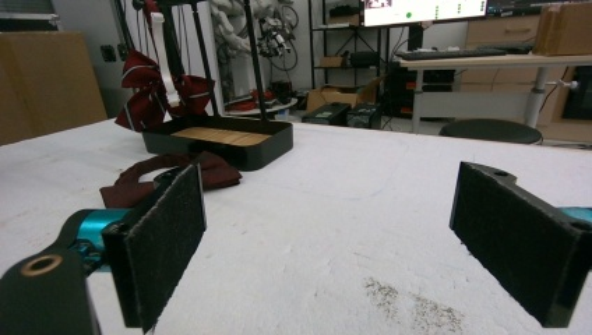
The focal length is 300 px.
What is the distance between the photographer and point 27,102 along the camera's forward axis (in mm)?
1255

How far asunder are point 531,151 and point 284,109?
240.3cm

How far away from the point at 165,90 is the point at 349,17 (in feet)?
9.332

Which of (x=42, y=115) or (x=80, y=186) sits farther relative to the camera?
(x=42, y=115)

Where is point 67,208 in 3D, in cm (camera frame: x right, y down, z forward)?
(-21.4, 3.8, 28.3)

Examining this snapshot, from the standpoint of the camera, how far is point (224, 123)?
0.452m

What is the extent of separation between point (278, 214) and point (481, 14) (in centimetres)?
166.6

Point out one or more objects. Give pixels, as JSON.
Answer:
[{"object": "dark red bow tie", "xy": [154, 91]}, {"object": "wooden-floored tray", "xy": [217, 140]}]

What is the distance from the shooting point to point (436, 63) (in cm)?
124.1

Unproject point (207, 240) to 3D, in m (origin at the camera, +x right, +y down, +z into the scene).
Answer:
(-0.064, 0.053, 0.223)

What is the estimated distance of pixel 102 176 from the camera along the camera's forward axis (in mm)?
351

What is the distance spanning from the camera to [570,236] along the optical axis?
0.166 ft

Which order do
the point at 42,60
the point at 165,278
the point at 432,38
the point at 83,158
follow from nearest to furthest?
the point at 165,278 < the point at 83,158 < the point at 42,60 < the point at 432,38

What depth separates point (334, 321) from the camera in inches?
6.05

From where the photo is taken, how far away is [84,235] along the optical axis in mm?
69

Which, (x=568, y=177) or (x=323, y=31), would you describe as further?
(x=323, y=31)

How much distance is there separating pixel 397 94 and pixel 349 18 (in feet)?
2.842

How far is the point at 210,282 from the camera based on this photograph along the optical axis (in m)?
0.185
